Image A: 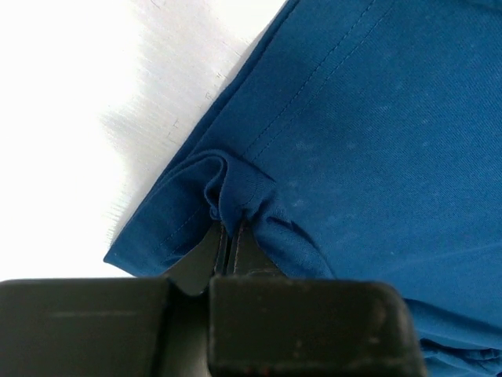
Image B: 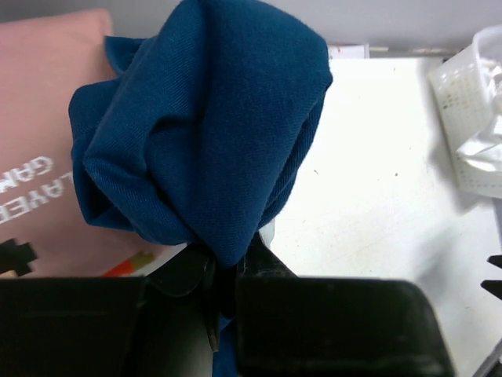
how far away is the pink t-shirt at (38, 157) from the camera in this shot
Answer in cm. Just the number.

22.9

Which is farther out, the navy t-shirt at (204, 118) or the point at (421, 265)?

point at (421, 265)

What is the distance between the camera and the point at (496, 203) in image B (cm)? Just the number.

78.8

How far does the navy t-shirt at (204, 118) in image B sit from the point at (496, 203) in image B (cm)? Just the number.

96.0

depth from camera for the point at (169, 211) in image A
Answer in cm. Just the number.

15.0

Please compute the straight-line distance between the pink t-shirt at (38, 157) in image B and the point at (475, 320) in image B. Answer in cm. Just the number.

87.4

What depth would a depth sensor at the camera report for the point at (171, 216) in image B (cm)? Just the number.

10.1

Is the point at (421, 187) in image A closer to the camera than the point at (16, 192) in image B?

Yes.

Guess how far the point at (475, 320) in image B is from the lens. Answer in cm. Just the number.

68.6

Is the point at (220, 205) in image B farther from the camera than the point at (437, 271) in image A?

No.

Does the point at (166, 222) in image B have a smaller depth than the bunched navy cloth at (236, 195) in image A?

Yes.

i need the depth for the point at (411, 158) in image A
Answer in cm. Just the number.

12.6

